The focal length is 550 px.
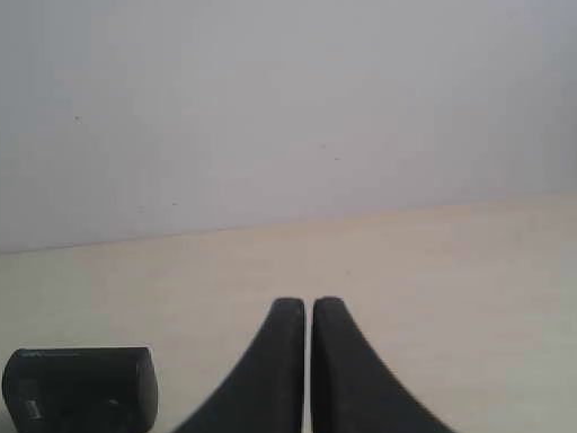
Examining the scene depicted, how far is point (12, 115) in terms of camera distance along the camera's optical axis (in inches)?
25.18

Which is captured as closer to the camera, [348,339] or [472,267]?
[348,339]

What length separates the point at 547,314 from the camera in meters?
0.492

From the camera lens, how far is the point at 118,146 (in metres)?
0.661

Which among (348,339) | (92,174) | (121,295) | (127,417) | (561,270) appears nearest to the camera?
(348,339)

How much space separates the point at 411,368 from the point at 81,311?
13.13 inches

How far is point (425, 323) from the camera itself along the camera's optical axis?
499 mm

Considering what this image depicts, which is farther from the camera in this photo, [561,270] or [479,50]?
[479,50]

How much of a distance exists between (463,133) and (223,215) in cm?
31.6

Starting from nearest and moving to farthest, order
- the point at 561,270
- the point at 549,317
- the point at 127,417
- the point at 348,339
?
the point at 348,339
the point at 127,417
the point at 549,317
the point at 561,270

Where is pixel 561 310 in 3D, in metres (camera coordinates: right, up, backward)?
(0.243, -0.083, -0.495)

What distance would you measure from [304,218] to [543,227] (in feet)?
0.936

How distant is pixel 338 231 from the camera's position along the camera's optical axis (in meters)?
0.683

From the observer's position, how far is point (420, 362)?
45.1 centimetres

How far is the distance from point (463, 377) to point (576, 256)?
0.766 feet

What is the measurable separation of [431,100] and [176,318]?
1.239ft

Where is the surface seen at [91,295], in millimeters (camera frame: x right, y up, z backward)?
(-207, -83, -604)

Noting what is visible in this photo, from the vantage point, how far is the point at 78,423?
0.376m

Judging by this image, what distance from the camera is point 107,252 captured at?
2.284 ft

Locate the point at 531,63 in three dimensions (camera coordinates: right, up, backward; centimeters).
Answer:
(28.2, 17.8, -63.3)

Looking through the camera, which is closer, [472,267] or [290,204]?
[472,267]

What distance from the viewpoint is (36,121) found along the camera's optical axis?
64.3 centimetres

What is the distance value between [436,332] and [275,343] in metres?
0.418
